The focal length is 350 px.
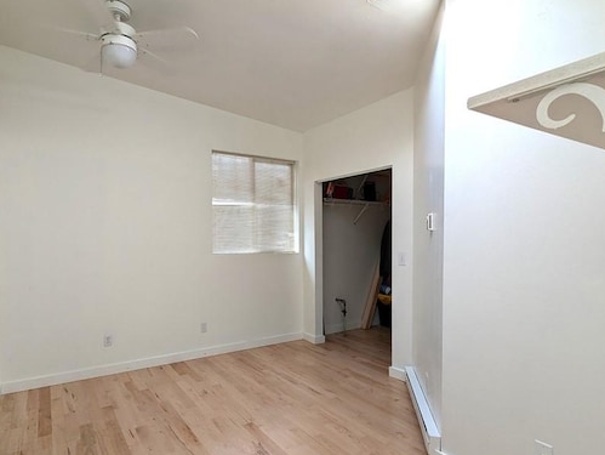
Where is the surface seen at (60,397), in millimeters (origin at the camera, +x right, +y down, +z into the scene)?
(-2071, 1445, 2692)

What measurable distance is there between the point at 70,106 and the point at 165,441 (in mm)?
3037

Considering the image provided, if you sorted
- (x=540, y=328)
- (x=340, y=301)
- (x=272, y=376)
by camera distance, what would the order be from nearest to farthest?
(x=540, y=328) → (x=272, y=376) → (x=340, y=301)

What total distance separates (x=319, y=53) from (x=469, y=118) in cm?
143

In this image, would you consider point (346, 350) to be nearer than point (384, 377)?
No

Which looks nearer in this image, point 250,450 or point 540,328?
point 540,328

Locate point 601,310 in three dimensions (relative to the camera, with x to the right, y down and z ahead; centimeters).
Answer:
(120, 34, 149)

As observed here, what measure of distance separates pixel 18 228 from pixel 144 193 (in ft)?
3.74

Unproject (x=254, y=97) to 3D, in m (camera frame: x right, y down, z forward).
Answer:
(-0.54, -1.37, 3.71)

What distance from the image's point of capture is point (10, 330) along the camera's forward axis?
276 centimetres

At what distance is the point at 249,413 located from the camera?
2.56 metres

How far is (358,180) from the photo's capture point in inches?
209

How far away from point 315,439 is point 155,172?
9.56 ft

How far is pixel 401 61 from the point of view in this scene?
2988 mm

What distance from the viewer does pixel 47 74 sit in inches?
120

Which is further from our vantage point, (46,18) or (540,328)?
(46,18)

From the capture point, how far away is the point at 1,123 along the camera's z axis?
111 inches

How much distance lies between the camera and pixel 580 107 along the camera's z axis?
3.42 feet

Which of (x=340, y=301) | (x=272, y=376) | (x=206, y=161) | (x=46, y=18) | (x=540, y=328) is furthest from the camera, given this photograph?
(x=340, y=301)

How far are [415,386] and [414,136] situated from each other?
7.17 ft

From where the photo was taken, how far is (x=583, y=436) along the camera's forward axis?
4.96 ft

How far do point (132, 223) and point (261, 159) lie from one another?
179 centimetres

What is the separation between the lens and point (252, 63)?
3.05 metres
